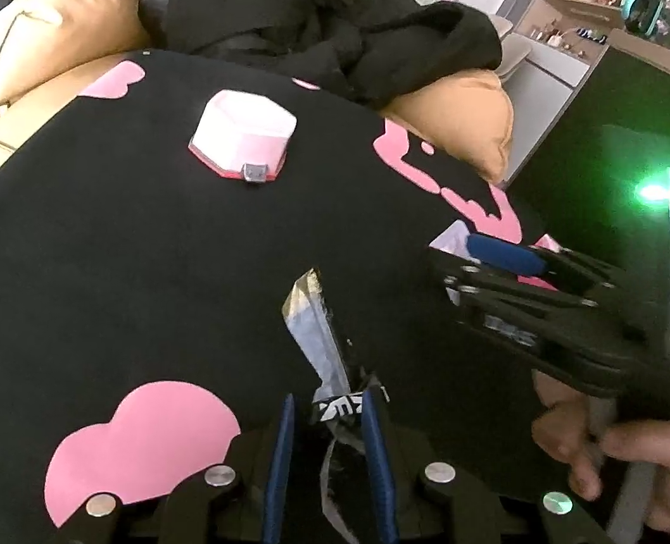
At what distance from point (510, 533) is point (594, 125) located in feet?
2.730

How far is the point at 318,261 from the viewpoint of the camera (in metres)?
0.218

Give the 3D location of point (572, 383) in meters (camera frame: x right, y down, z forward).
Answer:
(0.093, 0.041, 0.126)

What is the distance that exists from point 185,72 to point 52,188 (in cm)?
20.3

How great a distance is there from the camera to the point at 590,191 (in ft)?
1.993

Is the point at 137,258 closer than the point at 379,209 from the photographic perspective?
Yes

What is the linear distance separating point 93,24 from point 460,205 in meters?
0.461

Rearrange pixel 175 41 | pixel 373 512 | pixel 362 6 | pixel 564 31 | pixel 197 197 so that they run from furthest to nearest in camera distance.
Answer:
pixel 564 31, pixel 362 6, pixel 175 41, pixel 197 197, pixel 373 512

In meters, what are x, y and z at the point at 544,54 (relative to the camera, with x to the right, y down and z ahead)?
(1.467, -1.566, 2.135)

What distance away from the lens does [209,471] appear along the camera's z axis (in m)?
0.074

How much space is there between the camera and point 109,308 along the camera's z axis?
13.8 centimetres

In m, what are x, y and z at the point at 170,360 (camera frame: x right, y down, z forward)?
(-0.064, 0.033, 0.138)

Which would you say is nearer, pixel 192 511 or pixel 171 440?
pixel 192 511

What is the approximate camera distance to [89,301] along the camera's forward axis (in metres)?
0.135

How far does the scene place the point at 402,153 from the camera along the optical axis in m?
0.393

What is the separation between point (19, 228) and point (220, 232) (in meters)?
0.105

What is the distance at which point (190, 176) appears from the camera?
0.215m

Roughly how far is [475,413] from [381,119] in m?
0.330

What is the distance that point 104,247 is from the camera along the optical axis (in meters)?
0.155

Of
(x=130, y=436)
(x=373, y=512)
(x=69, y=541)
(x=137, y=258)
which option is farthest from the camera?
(x=137, y=258)

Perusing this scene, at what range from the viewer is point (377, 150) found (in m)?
0.365

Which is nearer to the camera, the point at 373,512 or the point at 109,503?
the point at 109,503

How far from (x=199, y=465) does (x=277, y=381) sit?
0.050 m
